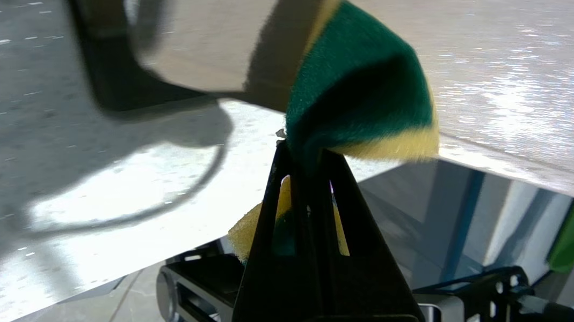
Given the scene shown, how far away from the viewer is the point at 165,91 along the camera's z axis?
187 millimetres

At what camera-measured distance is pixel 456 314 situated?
464mm

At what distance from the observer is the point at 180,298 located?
2.012ft

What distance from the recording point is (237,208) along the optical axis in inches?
9.50

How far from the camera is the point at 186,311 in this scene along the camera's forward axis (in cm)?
57.9

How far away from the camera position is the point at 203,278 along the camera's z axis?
1.890 feet

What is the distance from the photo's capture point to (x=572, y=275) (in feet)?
2.828

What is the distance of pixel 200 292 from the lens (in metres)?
0.538
